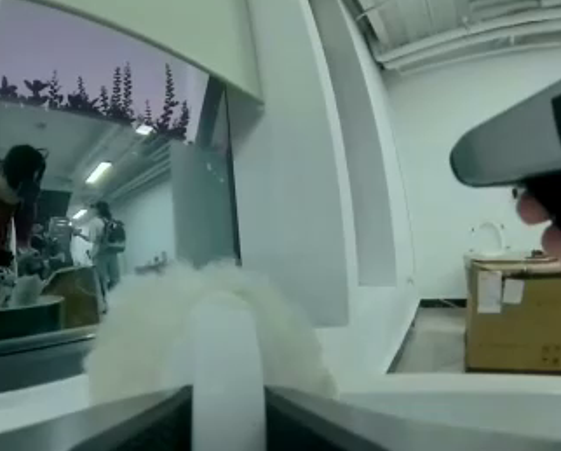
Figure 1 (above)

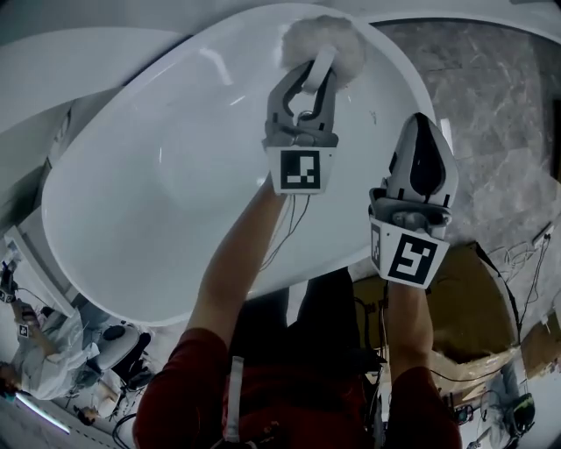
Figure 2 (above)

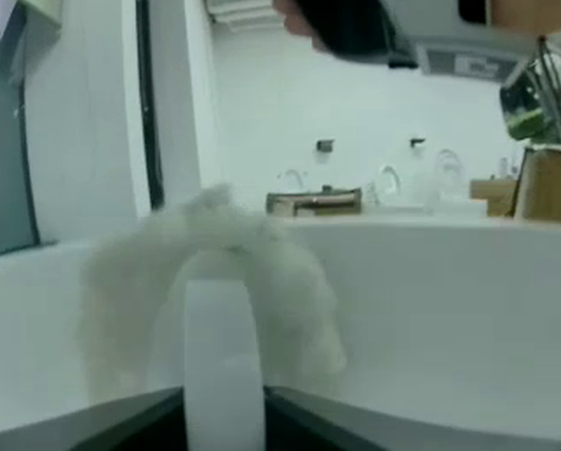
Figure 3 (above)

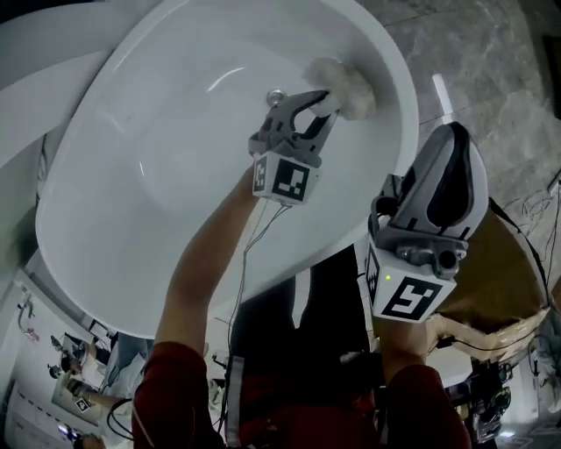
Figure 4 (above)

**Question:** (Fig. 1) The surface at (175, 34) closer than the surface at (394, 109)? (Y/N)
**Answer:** Y

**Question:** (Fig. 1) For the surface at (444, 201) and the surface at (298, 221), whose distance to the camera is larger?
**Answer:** the surface at (444, 201)

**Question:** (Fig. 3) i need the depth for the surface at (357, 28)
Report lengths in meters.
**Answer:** 0.14 m

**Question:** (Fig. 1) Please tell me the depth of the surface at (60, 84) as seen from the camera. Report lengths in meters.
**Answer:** 0.49 m

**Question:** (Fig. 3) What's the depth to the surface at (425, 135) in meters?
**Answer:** 2.94 m

